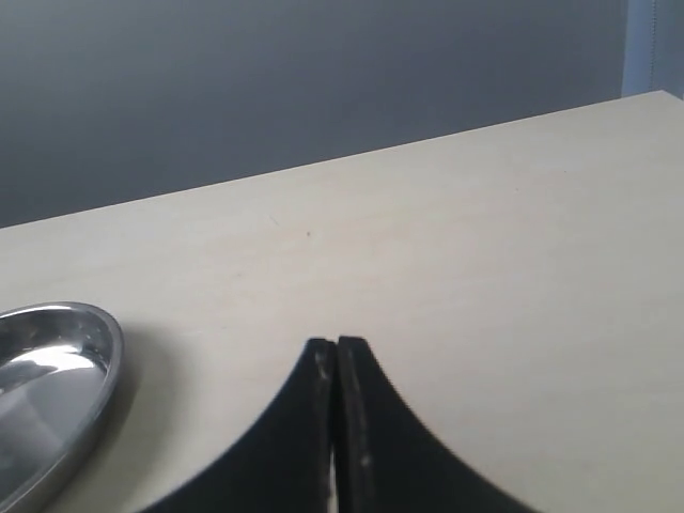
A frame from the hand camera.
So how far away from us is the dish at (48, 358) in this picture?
About 0.40 m
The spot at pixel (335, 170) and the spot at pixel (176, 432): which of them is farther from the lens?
The spot at pixel (335, 170)
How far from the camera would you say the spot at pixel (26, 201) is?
About 0.96 m
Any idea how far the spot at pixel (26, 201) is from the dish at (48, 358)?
About 0.68 m
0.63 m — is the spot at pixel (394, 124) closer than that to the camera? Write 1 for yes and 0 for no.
0
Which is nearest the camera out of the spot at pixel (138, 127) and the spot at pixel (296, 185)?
The spot at pixel (296, 185)
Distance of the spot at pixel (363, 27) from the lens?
About 0.80 m
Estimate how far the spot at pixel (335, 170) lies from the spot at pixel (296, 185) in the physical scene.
About 0.05 m
